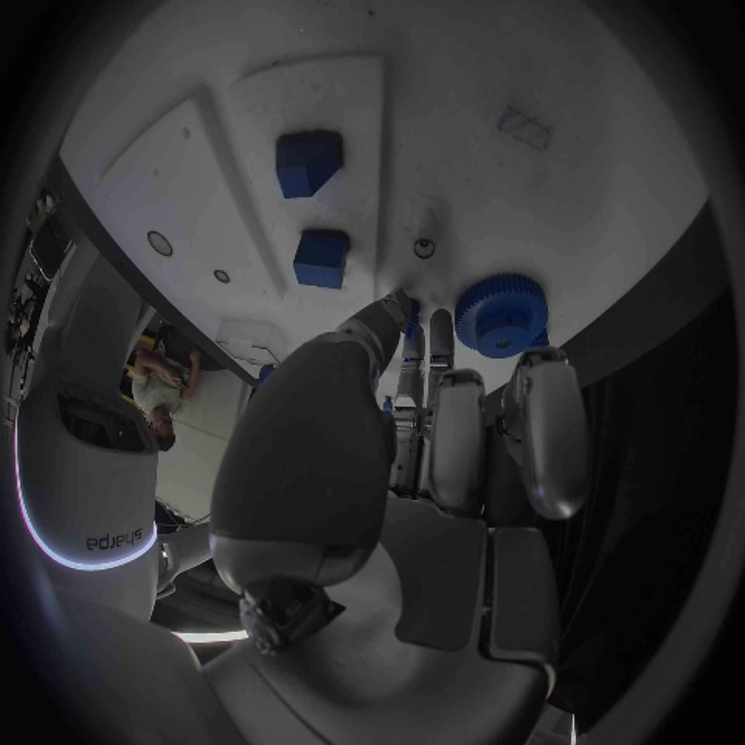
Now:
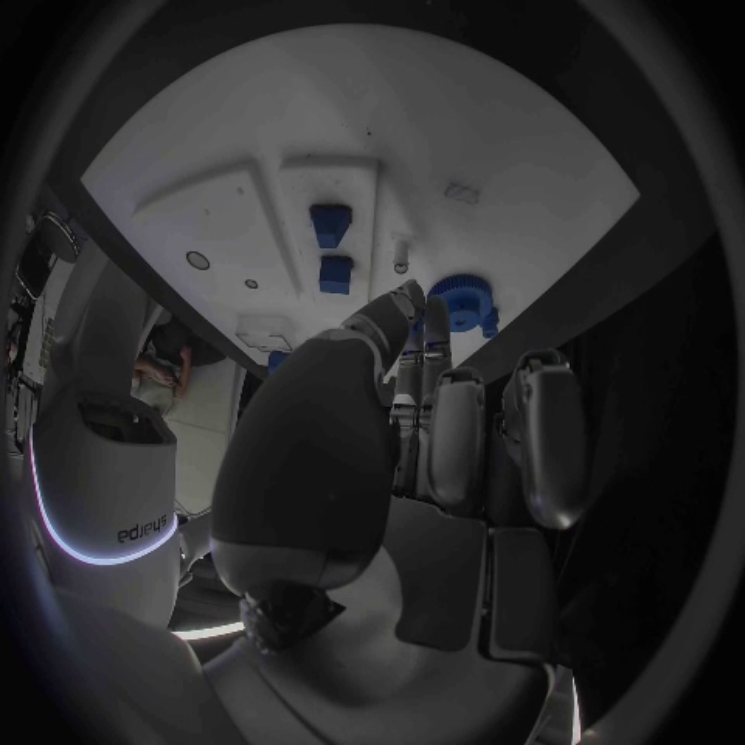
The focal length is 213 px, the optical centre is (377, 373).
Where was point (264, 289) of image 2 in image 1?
[238, 284]
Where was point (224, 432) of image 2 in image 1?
[229, 439]
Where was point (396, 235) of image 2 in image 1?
[418, 197]
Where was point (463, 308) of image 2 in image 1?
[510, 323]
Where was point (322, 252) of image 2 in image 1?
[299, 220]
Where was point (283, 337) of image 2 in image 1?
[268, 349]
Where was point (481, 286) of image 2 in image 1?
[535, 291]
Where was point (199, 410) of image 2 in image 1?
[206, 414]
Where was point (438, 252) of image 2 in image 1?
[480, 232]
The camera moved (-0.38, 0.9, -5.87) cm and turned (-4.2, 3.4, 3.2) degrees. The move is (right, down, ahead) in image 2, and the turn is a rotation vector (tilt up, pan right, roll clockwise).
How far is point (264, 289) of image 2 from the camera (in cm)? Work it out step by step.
In image 1: (238, 284)
Lens distortion: too large to triangulate
Depth ≈ 17.5 cm
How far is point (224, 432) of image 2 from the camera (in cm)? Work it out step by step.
In image 1: (229, 439)
Lens distortion: too large to triangulate
Depth ≈ 167.2 cm
